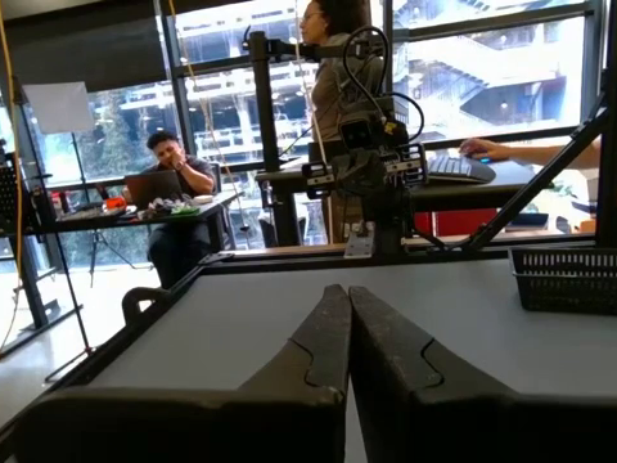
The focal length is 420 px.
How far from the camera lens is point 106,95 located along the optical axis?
3.258 meters

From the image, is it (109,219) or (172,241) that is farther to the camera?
(172,241)

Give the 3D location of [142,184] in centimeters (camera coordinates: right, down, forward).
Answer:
(-97.5, -27.4, 240.2)

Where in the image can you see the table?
[410,309]

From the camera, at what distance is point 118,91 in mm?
3254

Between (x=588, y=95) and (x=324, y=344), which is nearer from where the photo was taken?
(x=324, y=344)

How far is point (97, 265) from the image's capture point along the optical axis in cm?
360.0

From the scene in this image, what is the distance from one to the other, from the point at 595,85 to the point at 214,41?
2.888 m

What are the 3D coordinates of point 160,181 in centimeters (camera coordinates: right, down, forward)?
(-86.9, -28.9, 240.5)

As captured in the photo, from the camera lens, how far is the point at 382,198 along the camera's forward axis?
0.729 meters

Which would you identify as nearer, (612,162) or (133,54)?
(612,162)

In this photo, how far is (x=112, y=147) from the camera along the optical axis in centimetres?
336.7

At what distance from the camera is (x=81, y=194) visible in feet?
9.089

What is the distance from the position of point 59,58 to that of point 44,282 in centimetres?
172.6

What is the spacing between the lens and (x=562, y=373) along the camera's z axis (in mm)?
405

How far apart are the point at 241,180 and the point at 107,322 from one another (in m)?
1.458

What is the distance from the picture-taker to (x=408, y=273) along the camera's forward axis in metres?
0.710

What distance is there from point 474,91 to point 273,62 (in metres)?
2.541
